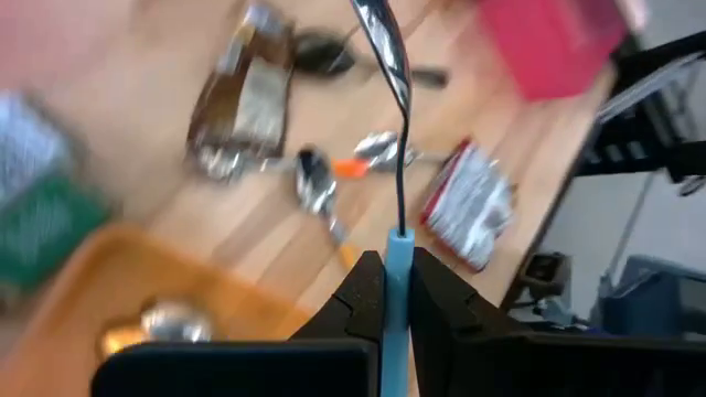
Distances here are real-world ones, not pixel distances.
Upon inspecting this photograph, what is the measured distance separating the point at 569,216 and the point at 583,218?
0.456ft

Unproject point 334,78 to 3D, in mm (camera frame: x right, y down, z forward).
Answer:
(-21, -119, 346)

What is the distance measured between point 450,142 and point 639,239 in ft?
8.98

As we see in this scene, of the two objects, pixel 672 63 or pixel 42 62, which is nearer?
pixel 42 62

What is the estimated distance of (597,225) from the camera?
216.9cm

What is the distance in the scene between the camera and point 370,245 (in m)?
0.37

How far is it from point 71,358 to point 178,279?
0.269ft

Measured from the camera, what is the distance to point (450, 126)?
1.402 ft

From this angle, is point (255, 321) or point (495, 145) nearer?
point (255, 321)

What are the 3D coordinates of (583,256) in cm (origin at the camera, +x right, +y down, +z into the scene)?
(133.3, 32.1, 208.4)

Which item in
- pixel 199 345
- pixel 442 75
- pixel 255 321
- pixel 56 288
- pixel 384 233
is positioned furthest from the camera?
pixel 442 75

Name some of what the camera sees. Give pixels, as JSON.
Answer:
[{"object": "blue-handled spoon", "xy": [388, 66]}]

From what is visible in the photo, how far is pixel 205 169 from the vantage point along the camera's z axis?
269 mm

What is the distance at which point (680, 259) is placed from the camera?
2726 millimetres

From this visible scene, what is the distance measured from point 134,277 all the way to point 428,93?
0.34 meters

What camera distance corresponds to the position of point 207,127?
0.945 ft

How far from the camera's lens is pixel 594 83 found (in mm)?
593

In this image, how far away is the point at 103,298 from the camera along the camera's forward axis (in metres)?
0.26
